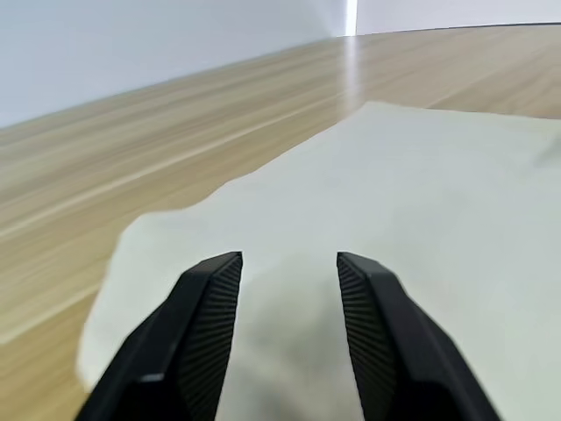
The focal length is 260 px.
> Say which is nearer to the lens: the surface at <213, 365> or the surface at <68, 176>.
The surface at <213, 365> is nearer the lens.
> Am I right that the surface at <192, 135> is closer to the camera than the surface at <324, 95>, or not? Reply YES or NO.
YES.
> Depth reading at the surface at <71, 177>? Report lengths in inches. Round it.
The depth is 11 inches.
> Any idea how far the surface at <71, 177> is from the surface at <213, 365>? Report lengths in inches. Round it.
~12 inches
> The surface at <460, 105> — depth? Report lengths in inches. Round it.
Close to 11 inches.
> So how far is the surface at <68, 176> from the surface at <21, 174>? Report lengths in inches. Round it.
They're about 3 inches apart.
